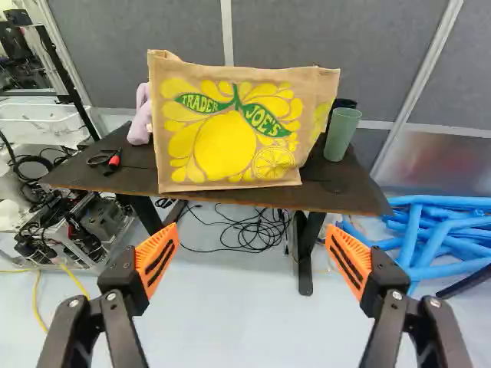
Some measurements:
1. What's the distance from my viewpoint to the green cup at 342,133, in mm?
The camera is 630 mm from the green cup at 342,133.
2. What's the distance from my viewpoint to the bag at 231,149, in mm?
The camera is 515 mm from the bag at 231,149.
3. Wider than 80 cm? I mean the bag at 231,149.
no
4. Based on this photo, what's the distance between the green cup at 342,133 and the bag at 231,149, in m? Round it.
roughly 0.39 m
